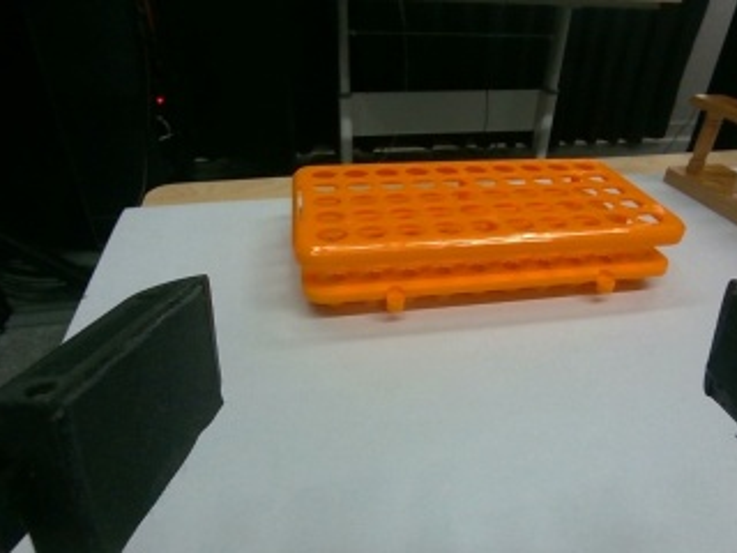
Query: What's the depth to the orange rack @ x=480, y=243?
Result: roughly 11.3 inches
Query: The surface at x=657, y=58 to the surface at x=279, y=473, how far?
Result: roughly 109.0 inches
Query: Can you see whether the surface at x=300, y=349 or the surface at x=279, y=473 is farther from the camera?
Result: the surface at x=300, y=349
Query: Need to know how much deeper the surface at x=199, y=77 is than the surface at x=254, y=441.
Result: roughly 63.6 inches
